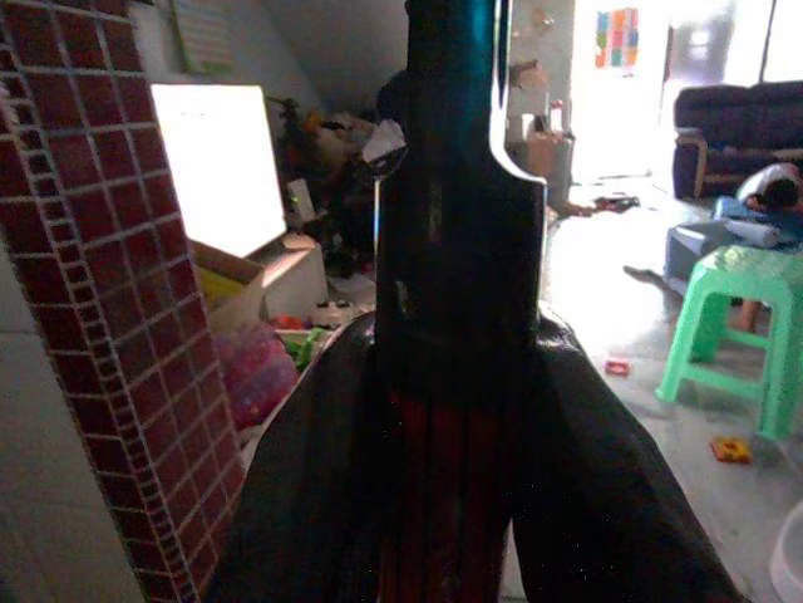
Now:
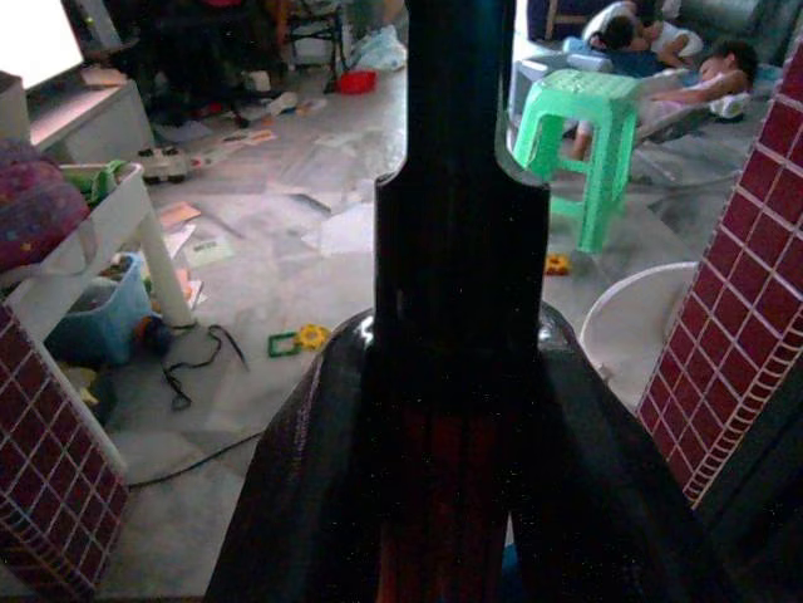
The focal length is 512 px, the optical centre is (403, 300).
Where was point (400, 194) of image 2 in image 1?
on the gripper
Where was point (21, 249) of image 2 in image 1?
[252, 412]
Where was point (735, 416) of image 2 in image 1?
out of view
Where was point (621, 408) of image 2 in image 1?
on the gripper
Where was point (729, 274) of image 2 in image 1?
out of view
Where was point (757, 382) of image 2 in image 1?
out of view
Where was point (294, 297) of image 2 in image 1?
hidden
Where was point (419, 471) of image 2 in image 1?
on the gripper
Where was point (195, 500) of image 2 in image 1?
out of view
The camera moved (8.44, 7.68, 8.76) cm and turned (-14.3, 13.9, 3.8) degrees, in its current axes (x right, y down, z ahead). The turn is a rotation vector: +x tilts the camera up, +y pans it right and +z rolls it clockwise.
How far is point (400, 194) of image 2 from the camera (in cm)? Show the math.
In image 1: it moves with the camera, so can't triangulate
Estimated depth: about 6.6 cm
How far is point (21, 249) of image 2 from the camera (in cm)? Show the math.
In image 1: (252, 412)
Lens distortion: small
Without the rotation = (252, 412) rotated by (14.3, -13.9, -3.8) degrees = (114, 302)
Disparity in x = 114 - 21 = 93 px
Pixels from centre = 114 - 403 = -289 px
Depth = (focal length * move right - pixels from centre * move ahead) / disparity = (512 * 8.44 - (-289) * 8.76) / 93 = (4321.28 - (-2531.64)) / 93 = 6852.92 / 93 = 73.7 cm
